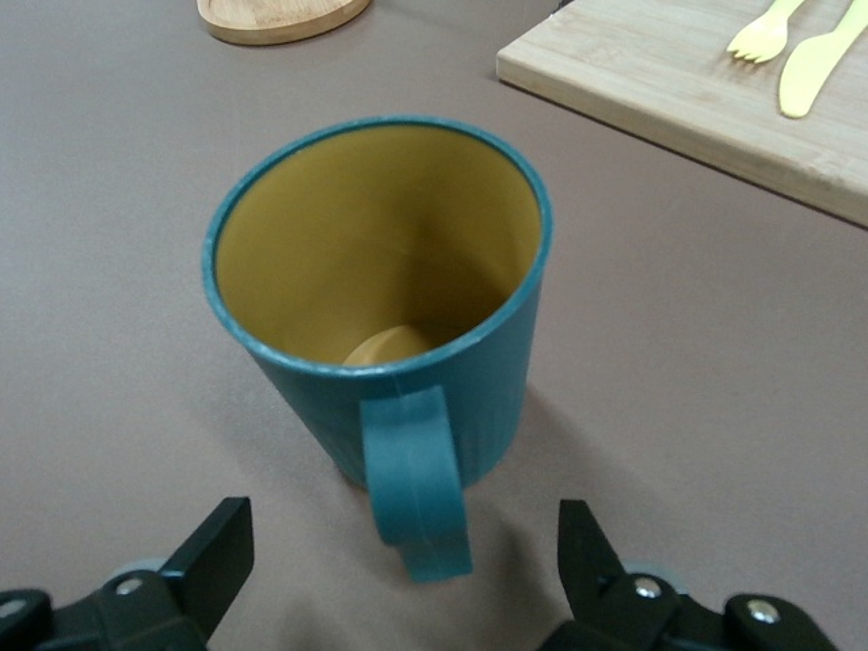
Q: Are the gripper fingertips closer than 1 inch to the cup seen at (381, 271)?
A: Nope.
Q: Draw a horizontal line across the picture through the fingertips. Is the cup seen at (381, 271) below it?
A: Nope.
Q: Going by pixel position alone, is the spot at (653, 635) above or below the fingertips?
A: Below.
